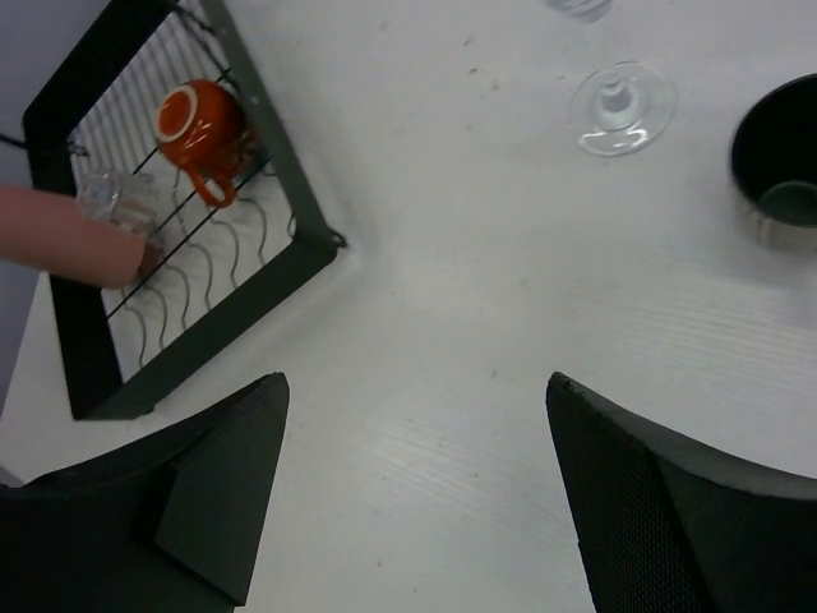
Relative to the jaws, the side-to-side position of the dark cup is seventeen centimetres to the right.
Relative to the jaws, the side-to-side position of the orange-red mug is seventeen centimetres to the left.
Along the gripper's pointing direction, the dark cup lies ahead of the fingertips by thirteen centimetres.
